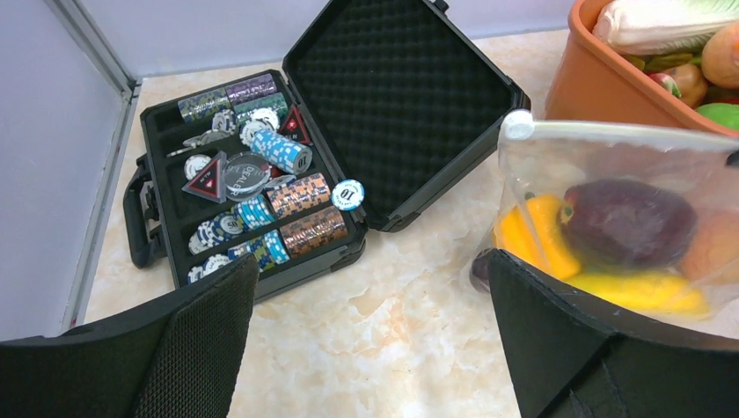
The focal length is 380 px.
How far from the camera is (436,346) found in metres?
0.409

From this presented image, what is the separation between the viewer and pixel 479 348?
0.407 meters

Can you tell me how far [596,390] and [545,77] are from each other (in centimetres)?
66.4

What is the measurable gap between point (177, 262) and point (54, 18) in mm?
436

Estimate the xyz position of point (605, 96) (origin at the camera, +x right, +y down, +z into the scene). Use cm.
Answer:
(27.4, -13.1, 43.3)

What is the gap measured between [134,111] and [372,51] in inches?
17.00

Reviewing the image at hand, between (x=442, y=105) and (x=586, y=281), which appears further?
(x=442, y=105)

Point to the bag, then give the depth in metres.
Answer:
(603,174), 0.239 metres

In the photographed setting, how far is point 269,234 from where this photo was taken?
0.412 meters

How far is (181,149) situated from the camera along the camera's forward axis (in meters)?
0.510

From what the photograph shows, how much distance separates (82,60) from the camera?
596 mm

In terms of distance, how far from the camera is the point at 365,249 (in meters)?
0.474

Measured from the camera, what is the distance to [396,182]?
44.0cm

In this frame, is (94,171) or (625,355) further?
(94,171)

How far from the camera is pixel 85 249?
0.509 metres

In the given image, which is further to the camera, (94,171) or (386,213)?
(94,171)

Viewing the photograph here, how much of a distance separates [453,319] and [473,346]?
0.116 feet

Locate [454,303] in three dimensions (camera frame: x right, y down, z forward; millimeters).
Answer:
(97, 108, 434)
